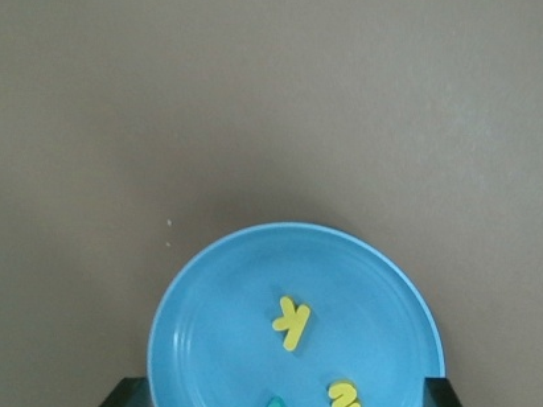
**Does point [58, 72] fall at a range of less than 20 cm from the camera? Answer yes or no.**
no

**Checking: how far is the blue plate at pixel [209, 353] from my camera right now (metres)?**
0.366 m

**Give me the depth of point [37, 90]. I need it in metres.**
0.391 m

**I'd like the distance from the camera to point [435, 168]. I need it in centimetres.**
33.6 cm

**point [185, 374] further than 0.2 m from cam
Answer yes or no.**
yes

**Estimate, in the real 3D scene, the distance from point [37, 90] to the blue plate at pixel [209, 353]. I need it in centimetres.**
22.9 cm

